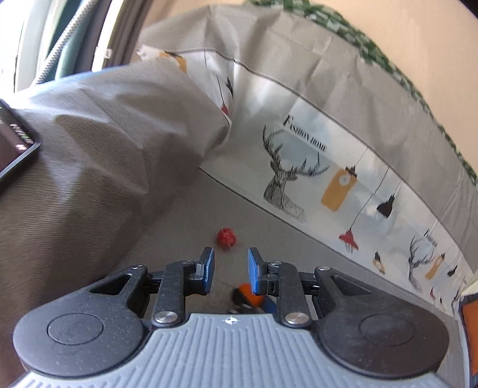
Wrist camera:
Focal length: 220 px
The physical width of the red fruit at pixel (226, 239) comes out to 3.0 centimeters.
